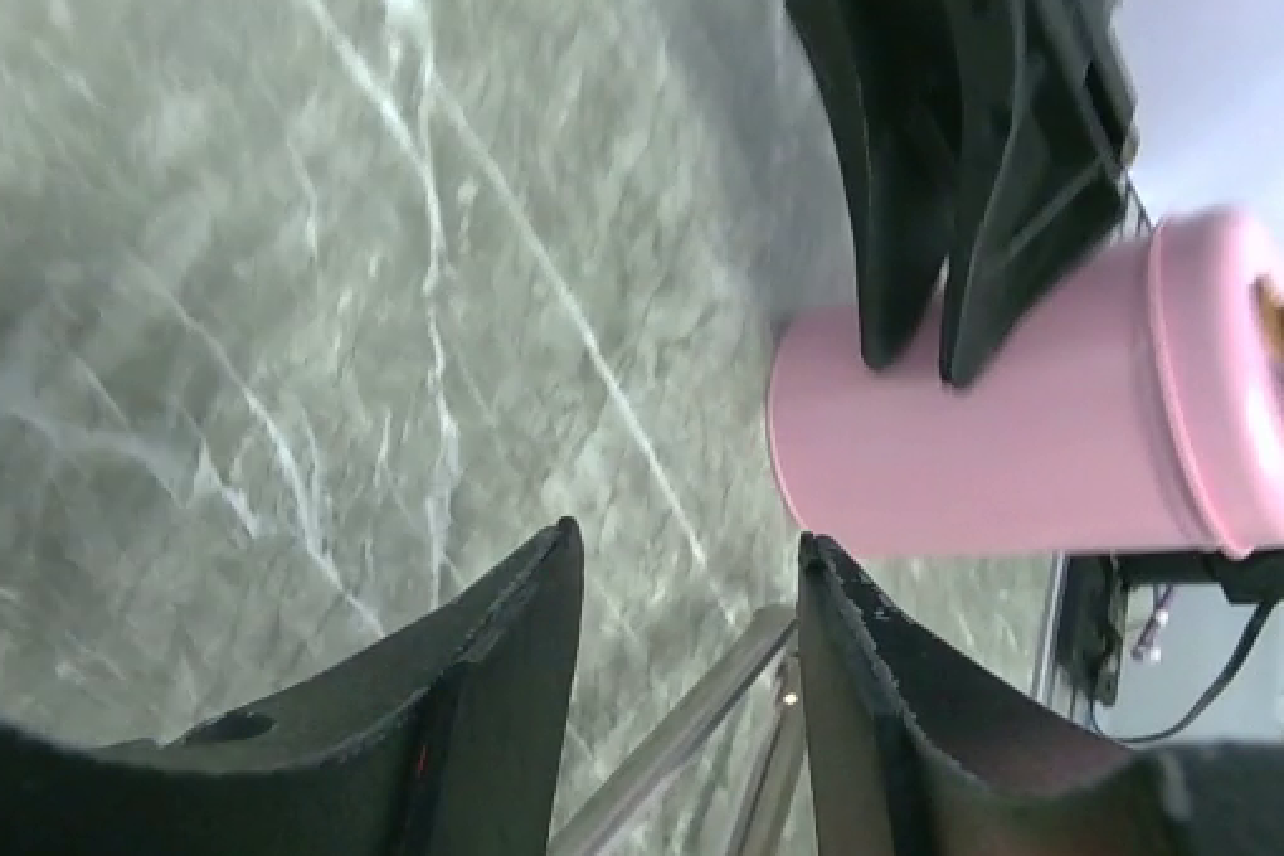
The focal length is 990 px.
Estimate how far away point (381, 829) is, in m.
0.07
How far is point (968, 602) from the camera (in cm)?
47.0
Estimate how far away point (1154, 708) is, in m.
0.65
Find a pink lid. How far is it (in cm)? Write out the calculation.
Position in the image: (1252, 464)
Endpoints: (1193, 217), (1273, 547)
Apparent span = sqrt((1273 - 1193)^2 + (547 - 217)^2) = 340 px
Real span: about 9.9 cm
Distance = focal length * real span / apparent span = 990 * 9.9 / 340 = 28.8 cm
